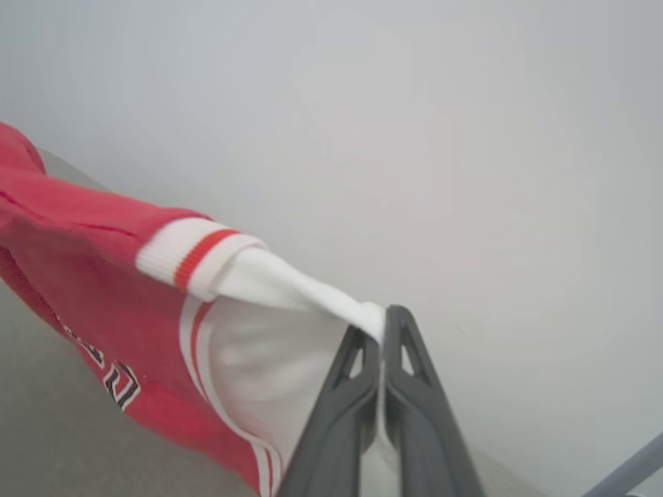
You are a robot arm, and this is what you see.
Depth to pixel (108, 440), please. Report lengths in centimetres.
34.2
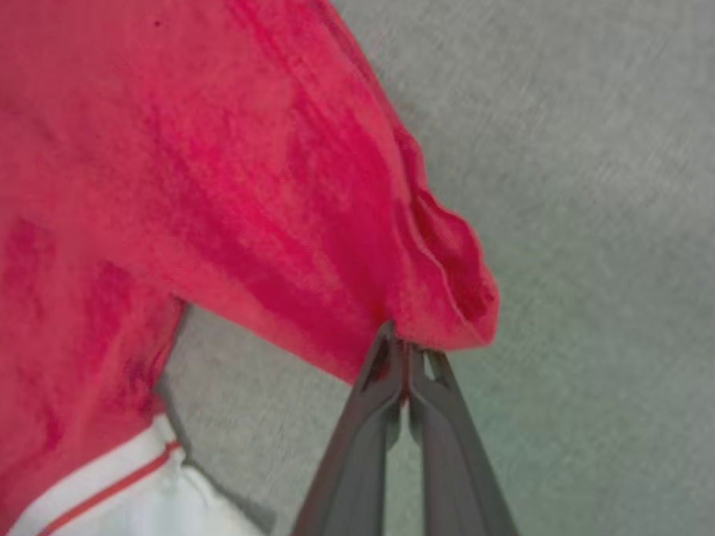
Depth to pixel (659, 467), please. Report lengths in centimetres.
16.4
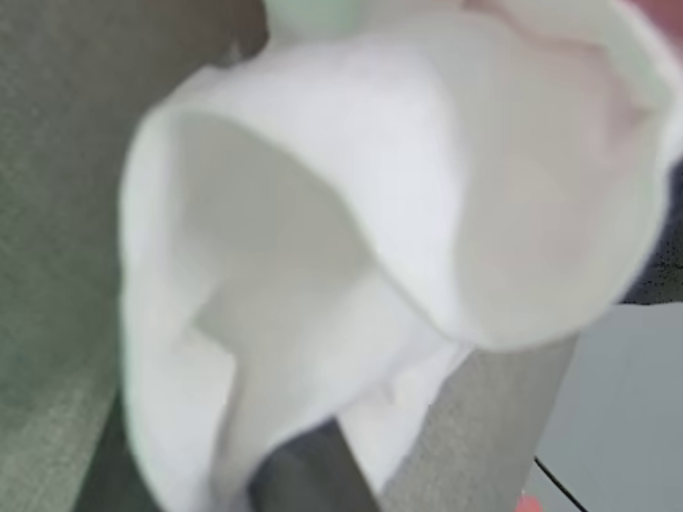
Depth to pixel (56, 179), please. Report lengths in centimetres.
10.5
